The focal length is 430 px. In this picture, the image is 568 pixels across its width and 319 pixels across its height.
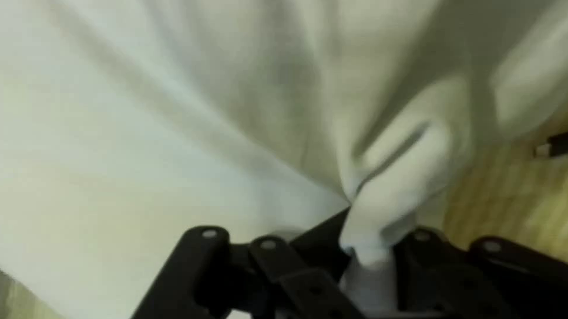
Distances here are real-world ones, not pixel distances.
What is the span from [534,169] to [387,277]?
0.15 m

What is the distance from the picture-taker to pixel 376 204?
0.13 metres

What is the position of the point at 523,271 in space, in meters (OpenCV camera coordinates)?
(0.061, 0.029, 0.108)

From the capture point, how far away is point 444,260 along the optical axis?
0.379ft

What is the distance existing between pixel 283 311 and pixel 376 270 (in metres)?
0.02

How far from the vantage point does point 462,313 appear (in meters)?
0.09

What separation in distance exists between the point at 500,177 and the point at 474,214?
0.03 m

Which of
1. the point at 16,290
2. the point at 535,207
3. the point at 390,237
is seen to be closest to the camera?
the point at 390,237

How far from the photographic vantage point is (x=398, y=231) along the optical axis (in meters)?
0.13

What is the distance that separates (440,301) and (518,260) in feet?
0.10

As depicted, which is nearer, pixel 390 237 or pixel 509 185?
pixel 390 237

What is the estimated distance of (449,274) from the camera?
0.329ft

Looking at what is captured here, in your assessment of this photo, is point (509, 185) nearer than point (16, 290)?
Yes

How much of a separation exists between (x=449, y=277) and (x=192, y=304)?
0.195 ft

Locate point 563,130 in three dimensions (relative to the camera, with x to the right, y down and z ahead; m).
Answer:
(0.131, -0.014, 0.202)

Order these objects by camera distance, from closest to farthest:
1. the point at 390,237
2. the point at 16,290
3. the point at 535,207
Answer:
1. the point at 390,237
2. the point at 535,207
3. the point at 16,290

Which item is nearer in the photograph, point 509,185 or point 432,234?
point 432,234

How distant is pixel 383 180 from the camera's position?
5.34 inches

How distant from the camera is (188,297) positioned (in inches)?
3.93

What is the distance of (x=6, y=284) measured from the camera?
646 mm

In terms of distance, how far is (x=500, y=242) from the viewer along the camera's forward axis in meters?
0.12

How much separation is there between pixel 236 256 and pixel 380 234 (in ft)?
0.14

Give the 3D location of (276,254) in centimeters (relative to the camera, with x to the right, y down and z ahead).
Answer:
(-0.2, 2.6, 11.7)
